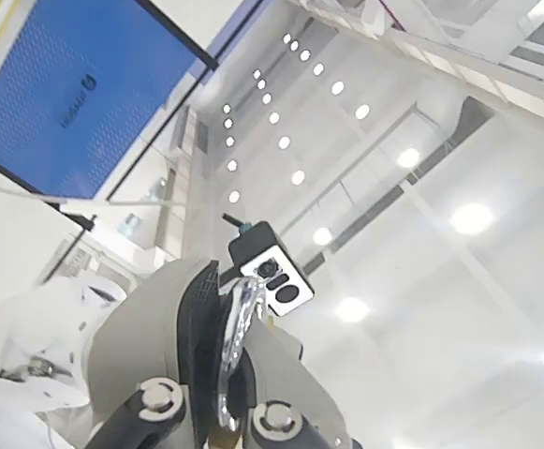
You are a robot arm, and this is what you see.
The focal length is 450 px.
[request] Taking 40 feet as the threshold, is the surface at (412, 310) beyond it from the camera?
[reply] no
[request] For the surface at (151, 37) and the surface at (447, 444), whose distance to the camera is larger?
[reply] surface at (447, 444)
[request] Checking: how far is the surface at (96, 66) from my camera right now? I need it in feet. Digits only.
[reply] 9.5
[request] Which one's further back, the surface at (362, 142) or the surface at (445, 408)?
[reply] surface at (362, 142)
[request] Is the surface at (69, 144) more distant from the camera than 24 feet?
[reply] no
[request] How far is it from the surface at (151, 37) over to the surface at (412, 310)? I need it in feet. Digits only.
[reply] 24.9
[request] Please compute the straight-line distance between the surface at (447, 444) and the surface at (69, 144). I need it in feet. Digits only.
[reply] 24.1
